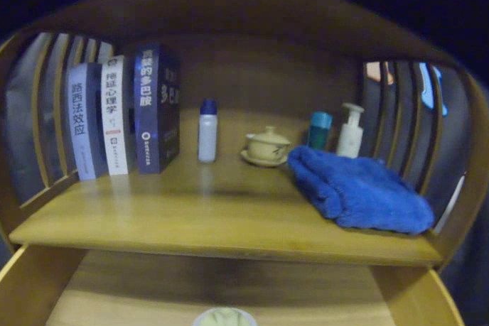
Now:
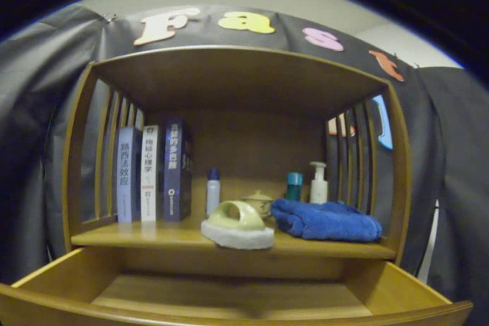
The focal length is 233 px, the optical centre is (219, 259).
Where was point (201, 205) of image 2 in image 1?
[192, 144]
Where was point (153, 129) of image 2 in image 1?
[117, 60]
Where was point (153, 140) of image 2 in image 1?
[116, 74]
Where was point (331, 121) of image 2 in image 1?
[372, 64]
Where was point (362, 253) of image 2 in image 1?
[404, 261]
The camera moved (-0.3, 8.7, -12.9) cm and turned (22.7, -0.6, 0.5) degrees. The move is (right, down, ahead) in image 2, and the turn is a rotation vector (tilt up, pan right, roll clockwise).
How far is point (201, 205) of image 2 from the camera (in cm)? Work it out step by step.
Same point in image 1: (192, 144)
Lens distortion: too large to triangulate
Estimated depth ≈ 63.4 cm
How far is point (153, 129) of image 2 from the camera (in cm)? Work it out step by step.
Same point in image 1: (117, 60)
Lens distortion: too large to triangulate
Estimated depth ≈ 42.3 cm
